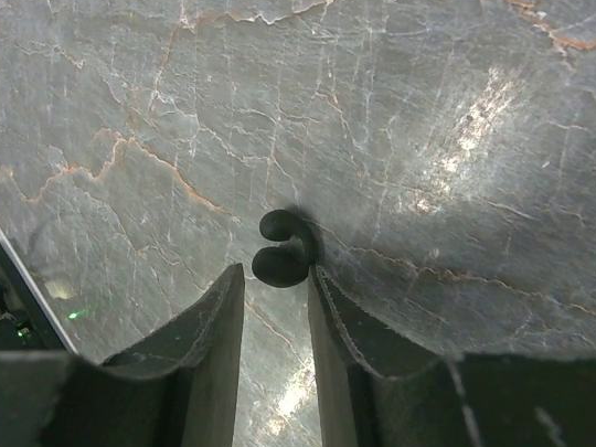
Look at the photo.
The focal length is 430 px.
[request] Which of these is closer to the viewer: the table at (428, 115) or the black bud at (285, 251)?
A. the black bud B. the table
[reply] B
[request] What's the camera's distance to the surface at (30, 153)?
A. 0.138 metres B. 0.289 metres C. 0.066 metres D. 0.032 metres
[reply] B
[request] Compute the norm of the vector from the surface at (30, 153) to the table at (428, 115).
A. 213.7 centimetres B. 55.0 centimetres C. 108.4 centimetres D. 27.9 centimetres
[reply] D
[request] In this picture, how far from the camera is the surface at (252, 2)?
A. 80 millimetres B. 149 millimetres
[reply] B
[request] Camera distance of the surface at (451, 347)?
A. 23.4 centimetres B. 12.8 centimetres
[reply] B
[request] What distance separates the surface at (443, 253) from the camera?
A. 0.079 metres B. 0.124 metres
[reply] B
